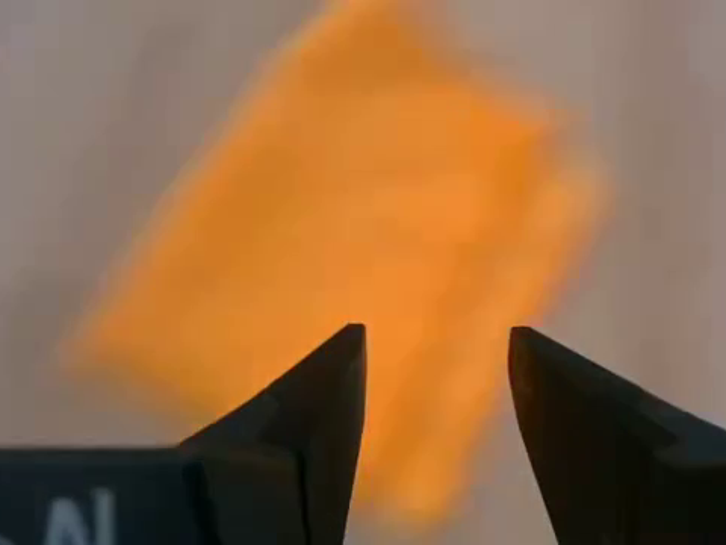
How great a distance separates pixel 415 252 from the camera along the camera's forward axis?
0.795ft

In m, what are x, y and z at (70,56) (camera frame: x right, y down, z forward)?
(-0.131, -0.097, 0.231)

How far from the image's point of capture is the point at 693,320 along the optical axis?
0.266m

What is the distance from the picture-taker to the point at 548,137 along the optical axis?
0.271m

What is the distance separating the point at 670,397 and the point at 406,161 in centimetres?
18.9

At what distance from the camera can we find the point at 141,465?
0.121 feet

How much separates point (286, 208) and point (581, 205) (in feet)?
0.525

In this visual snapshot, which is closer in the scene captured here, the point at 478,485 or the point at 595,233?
the point at 478,485

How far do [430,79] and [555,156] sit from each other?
0.268 feet

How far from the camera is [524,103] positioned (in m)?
0.273

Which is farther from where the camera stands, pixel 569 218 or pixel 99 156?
pixel 569 218

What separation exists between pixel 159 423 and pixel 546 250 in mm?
201

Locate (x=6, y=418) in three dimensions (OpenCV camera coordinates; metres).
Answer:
(-0.136, 0.056, 0.198)

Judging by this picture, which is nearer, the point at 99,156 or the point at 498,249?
the point at 99,156

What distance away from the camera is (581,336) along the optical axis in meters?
0.251

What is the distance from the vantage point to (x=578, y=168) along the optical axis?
271mm

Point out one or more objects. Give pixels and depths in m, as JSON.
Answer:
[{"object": "cloth", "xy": [353, 227], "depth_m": 0.239}]

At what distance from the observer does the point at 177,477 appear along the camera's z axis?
36mm
